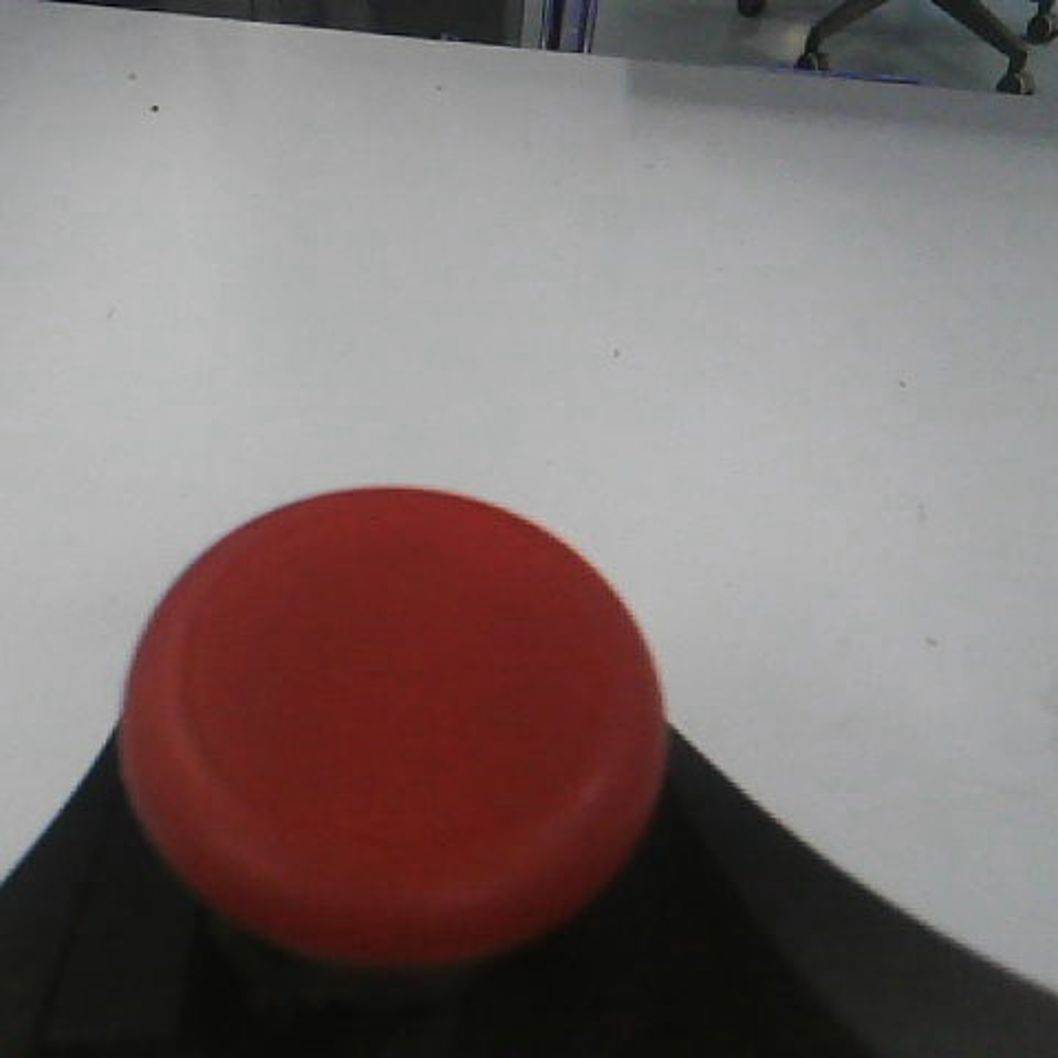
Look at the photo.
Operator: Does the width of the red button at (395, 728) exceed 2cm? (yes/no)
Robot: Yes.
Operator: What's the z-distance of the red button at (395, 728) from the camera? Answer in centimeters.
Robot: Roughly 7.5cm.
